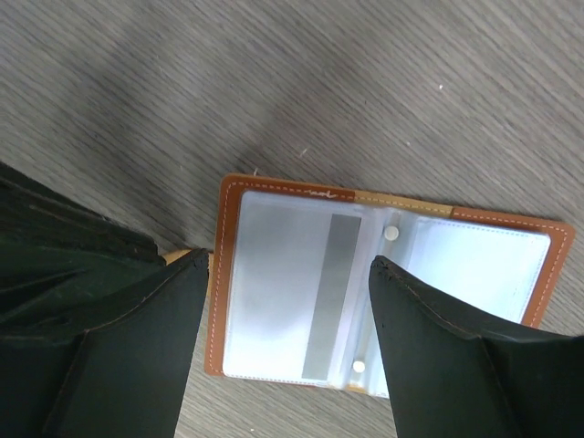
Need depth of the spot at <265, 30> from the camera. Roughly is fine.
~141 mm.
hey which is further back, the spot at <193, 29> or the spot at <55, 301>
The spot at <193, 29>.
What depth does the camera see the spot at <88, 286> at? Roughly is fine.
~121 mm.
